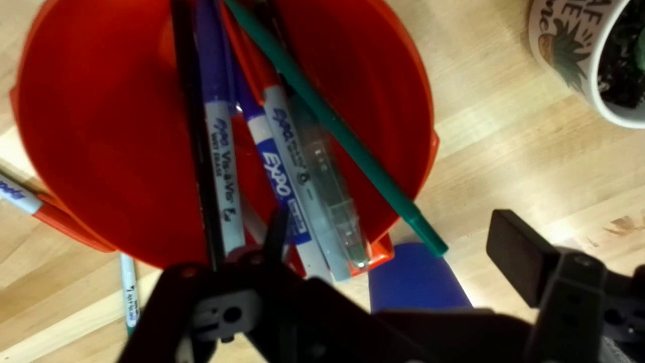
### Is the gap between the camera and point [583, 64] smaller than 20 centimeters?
yes

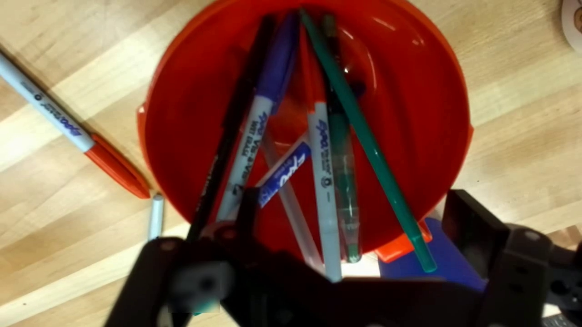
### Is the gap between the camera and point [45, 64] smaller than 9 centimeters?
no

